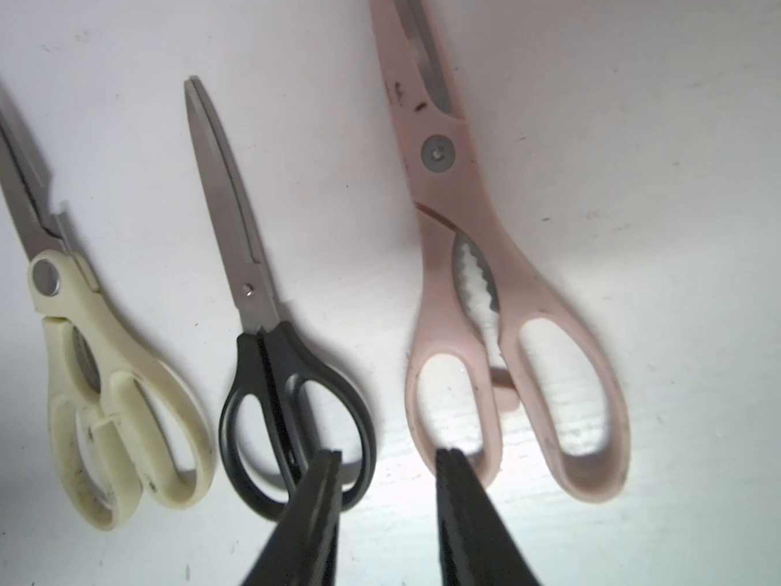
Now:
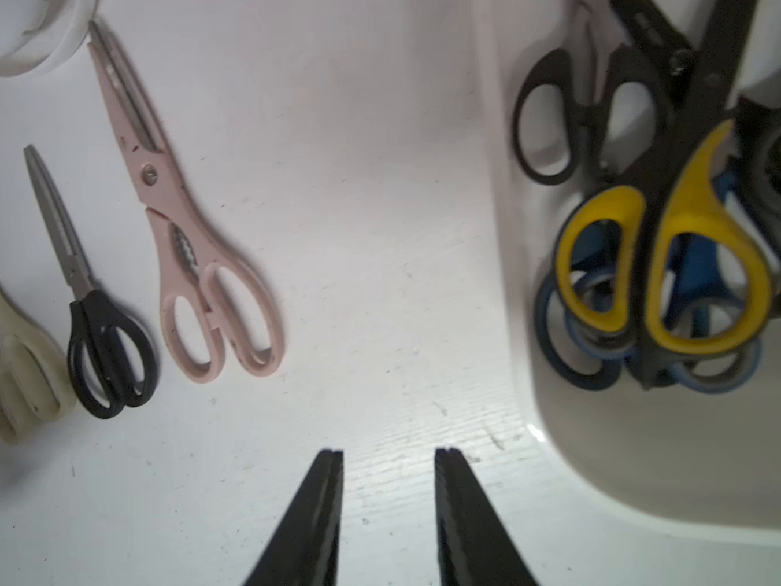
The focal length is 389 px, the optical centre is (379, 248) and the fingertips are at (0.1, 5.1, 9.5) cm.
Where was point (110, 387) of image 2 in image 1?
[295, 474]
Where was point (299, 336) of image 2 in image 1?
[650, 443]
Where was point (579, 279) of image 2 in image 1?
out of view
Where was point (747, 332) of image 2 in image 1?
out of view
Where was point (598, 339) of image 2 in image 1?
out of view
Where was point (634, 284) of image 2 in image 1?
out of view
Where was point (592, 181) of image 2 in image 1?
out of view
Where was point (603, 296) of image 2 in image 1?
out of view
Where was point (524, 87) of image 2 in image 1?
out of view
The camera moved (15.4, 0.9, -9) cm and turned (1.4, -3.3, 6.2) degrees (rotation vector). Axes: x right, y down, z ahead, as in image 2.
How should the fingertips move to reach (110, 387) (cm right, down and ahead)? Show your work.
Match in image 1: (295, 474)
Lens distortion: small
With the camera's turn undone = (295, 474) rotated by (-1.4, 3.3, -6.2) degrees = (343, 491)
Disparity in x = 343 - 110 = 233 px
Pixels from centre = 343 - 379 = -36 px
Depth = (focal length * move right - pixels from centre * move ahead) / disparity = (389 * 15.4 - (-36) * (-9)) / 233 = (5990.6 - 324) / 233 = 5666.6 / 233 = 24.3 cm
Right of the camera: about -16.9 cm
Down from the camera: about 8.1 cm
From the fingertips = (right, down, depth) - fingertips = (-16.9, 8.1, 24.3) - (0.1, 5.1, 9.5) = (-17.0, 3.0, 14.8) cm
Would closing now pinch that exact spot? no
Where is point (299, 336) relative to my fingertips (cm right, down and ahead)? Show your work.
Match in image 1: (650, 443)
Lens distortion: small
With the camera's turn undone = (650, 443) rotated by (-1.4, 3.3, -6.2) degrees = (710, 431)
Disparity in x = 710 - 299 = 411 px
Pixels from centre = 710 - 379 = 331 px
Depth = (focal length * move right - pixels from centre * move ahead) / disparity = (389 * 15.4 - 331 * (-9)) / 411 = (5990.6 - (-2979)) / 411 = 8969.6 / 411 = 21.8 cm
Right of the camera: about -4.5 cm
Down from the camera: about 4.6 cm
From the fingertips = (right, down, depth) - fingertips = (-4.5, 4.6, 21.8) - (0.1, 5.1, 9.5) = (-4.6, -0.5, 12.3) cm
Would closing now pinch that exact spot? no
